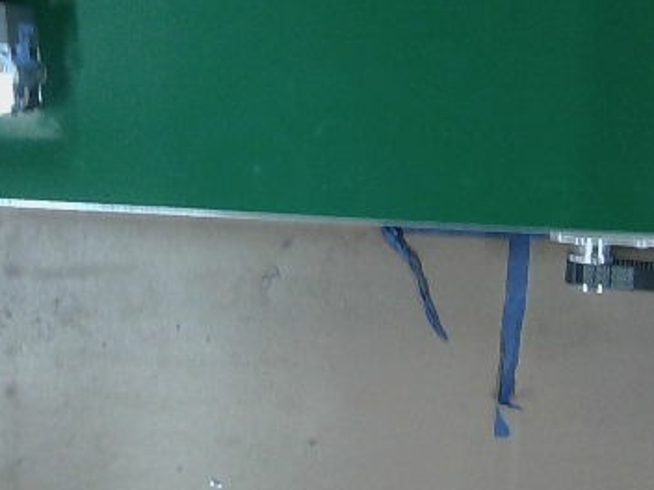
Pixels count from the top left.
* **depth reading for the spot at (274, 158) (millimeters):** 340
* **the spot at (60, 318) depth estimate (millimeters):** 429
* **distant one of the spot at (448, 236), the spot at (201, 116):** spot at (448, 236)
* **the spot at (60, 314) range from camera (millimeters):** 429
